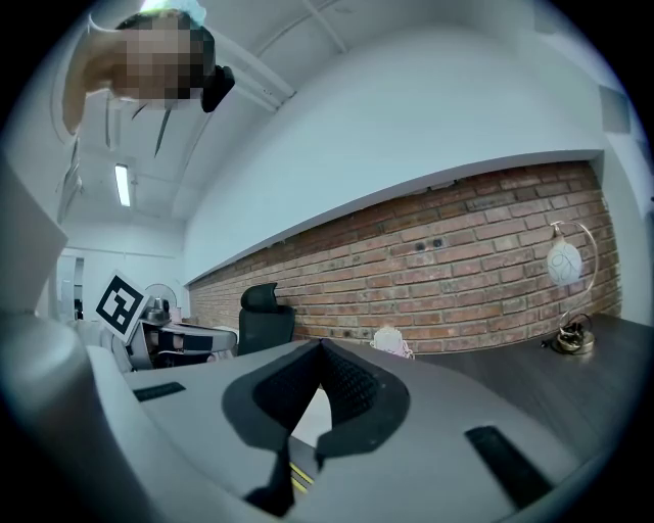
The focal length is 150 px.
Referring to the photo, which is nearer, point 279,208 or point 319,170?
point 319,170

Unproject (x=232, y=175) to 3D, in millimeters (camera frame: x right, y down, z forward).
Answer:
(-1006, -964, 1419)

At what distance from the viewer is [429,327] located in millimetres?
517

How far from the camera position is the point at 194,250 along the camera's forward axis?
2.120 m

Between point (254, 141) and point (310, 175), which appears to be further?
point (254, 141)

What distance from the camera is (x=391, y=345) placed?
1.438ft

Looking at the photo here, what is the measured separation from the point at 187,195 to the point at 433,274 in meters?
4.046

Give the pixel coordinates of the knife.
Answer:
(300,475)

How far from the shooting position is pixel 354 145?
0.618 m

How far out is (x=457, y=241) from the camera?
48.5 cm

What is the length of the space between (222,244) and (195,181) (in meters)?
2.033

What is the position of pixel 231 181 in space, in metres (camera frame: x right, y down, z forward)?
(-0.997, -0.879, 1.406)

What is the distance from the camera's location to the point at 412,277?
1.894 ft

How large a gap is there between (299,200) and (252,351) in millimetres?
922

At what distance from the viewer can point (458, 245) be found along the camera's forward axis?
483 mm

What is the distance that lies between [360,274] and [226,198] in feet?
5.223

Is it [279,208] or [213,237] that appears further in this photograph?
[213,237]

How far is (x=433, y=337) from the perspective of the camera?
503 millimetres
